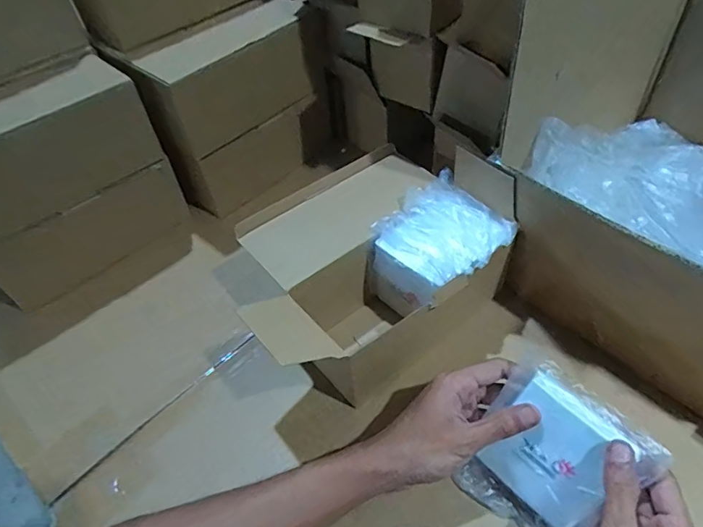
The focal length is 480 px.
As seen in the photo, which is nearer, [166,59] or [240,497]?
[240,497]

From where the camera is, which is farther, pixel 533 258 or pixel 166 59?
pixel 166 59

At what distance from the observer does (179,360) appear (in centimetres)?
50.7

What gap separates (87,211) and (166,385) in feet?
0.68

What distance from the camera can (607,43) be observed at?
449mm

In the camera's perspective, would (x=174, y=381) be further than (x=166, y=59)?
No

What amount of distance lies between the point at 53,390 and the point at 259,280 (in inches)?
8.88

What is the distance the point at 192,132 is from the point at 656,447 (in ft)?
1.69

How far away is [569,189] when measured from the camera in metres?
0.47

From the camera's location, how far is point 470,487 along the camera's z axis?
0.39 meters

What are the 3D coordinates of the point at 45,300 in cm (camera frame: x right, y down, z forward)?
(-34.8, 4.3, 56.5)

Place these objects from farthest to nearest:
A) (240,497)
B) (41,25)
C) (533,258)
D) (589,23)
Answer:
(41,25) → (533,258) → (589,23) → (240,497)

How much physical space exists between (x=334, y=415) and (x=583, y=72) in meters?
0.41

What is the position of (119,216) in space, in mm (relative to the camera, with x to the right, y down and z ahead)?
(-262, -54, 558)

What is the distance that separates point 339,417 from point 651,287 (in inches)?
11.54

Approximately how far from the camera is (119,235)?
1.855ft

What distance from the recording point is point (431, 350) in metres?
0.48

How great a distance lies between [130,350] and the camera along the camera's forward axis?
516 millimetres

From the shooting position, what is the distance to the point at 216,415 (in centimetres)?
45.8

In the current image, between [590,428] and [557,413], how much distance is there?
0.078 ft

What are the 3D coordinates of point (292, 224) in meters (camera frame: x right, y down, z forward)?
(-0.059, -0.039, 0.489)

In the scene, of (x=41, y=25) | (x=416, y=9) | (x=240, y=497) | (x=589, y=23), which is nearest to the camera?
(x=240, y=497)

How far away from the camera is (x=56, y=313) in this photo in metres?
0.58
